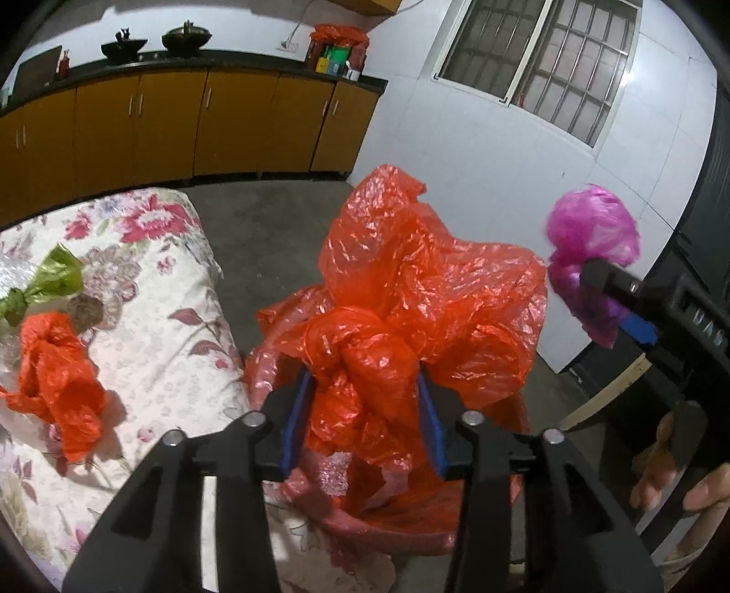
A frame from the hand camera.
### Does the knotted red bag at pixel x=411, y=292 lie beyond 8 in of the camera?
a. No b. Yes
a

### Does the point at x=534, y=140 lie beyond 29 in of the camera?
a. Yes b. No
a

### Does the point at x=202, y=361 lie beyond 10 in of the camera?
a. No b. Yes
a

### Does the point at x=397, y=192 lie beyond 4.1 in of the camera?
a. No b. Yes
b

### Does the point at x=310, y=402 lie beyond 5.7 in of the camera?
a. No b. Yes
a

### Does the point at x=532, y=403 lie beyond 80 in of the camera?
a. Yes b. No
b

